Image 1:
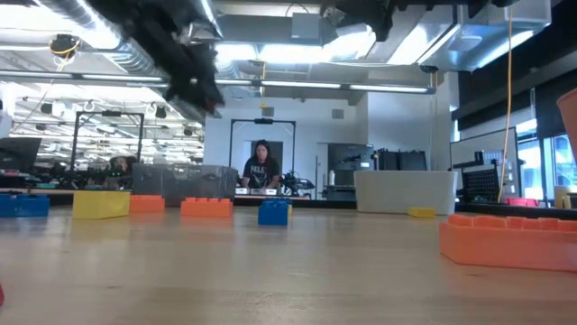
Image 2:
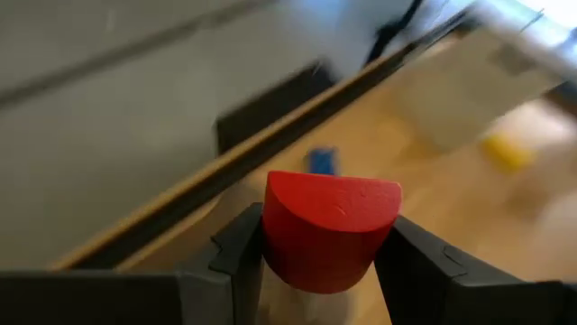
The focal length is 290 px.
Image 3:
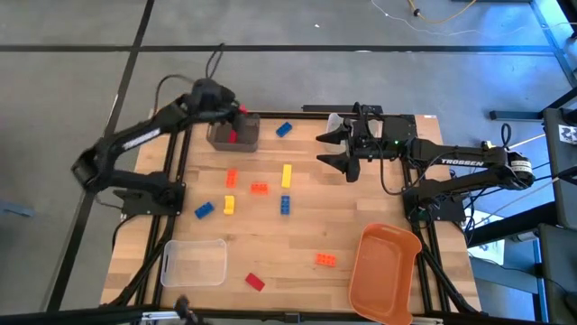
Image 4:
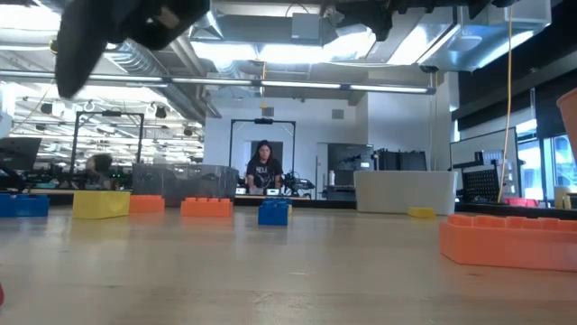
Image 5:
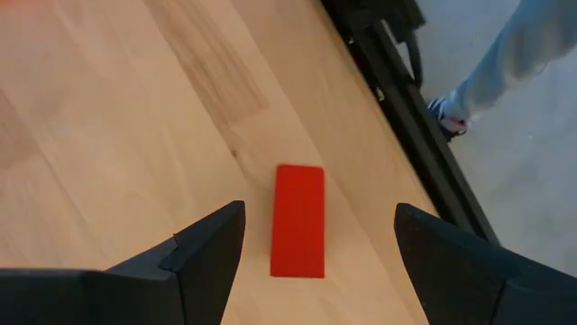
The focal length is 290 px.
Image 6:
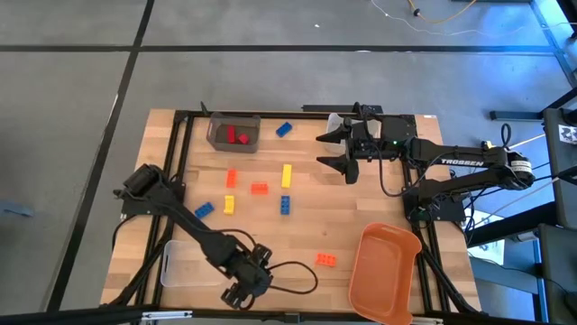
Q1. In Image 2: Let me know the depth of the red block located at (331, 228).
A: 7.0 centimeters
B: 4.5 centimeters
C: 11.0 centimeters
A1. A

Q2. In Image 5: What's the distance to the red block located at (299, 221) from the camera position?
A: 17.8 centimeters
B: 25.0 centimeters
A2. A

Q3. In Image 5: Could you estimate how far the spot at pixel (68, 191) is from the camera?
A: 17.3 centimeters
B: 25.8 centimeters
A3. A

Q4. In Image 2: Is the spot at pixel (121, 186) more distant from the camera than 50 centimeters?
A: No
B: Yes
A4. B

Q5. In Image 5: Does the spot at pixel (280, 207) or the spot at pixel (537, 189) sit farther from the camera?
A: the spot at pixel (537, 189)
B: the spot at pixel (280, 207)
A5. A

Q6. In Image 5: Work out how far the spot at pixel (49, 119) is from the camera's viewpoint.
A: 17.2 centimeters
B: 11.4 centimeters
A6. A

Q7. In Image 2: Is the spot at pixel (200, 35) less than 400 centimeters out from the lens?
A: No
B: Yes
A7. B

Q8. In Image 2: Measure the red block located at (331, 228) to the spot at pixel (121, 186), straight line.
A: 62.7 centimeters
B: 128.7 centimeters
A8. B

